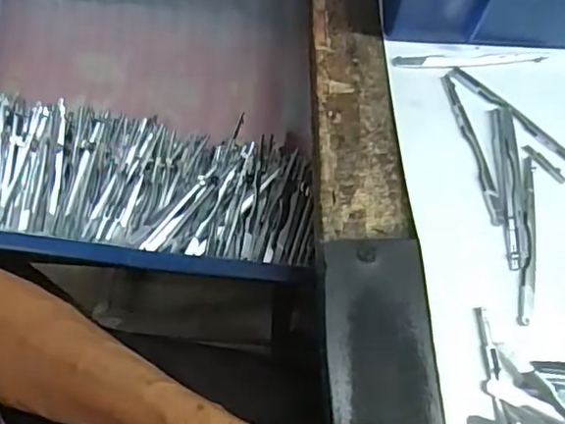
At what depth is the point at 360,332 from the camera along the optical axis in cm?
30.0

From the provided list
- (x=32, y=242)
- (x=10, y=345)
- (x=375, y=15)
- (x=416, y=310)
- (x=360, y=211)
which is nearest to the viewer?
(x=10, y=345)

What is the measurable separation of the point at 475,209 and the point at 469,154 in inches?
1.43

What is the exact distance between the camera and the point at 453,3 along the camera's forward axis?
343 millimetres

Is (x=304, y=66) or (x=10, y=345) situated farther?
(x=304, y=66)

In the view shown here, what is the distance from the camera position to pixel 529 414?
0.294 m

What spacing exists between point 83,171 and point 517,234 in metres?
0.322

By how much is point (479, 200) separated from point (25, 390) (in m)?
0.264

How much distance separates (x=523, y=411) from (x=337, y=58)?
23.5 cm

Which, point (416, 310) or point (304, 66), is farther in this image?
point (304, 66)

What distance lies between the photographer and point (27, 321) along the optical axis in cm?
28.6

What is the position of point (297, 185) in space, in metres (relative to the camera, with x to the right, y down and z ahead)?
(0.013, -0.022, 0.503)

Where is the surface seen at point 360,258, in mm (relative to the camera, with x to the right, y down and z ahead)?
(42, 25, 318)

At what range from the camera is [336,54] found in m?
0.384

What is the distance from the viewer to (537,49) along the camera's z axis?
391 millimetres

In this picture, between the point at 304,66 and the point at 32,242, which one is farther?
the point at 304,66

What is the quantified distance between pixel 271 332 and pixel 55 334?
0.262m

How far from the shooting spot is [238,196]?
1.576 feet

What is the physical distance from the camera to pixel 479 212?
13.53 inches

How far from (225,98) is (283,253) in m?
0.182

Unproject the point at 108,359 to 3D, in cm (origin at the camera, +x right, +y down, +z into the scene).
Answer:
(-8.1, 6.9, 27.4)

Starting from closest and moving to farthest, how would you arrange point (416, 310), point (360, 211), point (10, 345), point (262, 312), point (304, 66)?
1. point (10, 345)
2. point (416, 310)
3. point (360, 211)
4. point (262, 312)
5. point (304, 66)

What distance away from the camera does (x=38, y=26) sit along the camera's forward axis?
630 millimetres
